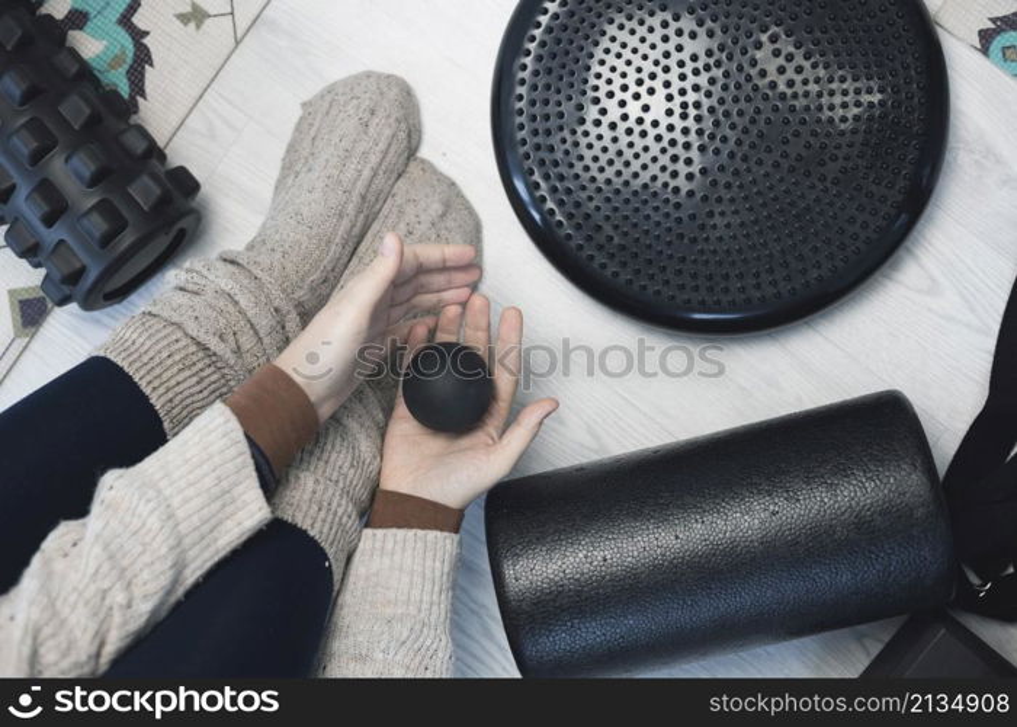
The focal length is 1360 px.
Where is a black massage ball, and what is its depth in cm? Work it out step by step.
Pixel: (448, 387)
Endpoints: (419, 351), (477, 423)
Apparent size = sqrt((477 - 419)^2 + (423 - 351)^2) = 92 px
Physical size ≈ 6.3 cm
Distance = focal length * physical size / apparent size = 1360 * 6.3 / 92 = 93.1 cm
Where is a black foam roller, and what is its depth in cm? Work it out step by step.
Pixel: (722, 541)
Endpoints: (496, 589), (940, 497)
Apparent size = sqrt((940 - 496)^2 + (589 - 497)^2) = 453 px
Physical size ≈ 29.8 cm
Distance = focal length * physical size / apparent size = 1360 * 29.8 / 453 = 89.5 cm
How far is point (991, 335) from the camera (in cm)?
100.4
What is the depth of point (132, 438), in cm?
89.8
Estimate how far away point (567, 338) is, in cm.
102.8
